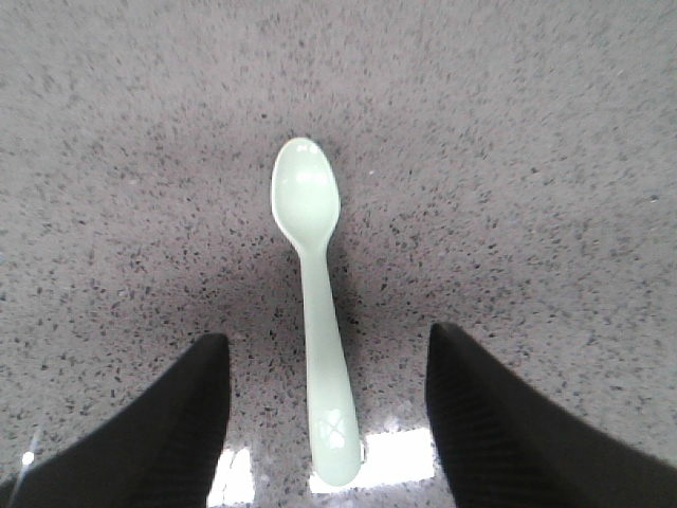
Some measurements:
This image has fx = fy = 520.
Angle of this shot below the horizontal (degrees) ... 81°
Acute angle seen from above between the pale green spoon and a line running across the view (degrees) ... 85°
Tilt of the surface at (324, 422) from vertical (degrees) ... 77°
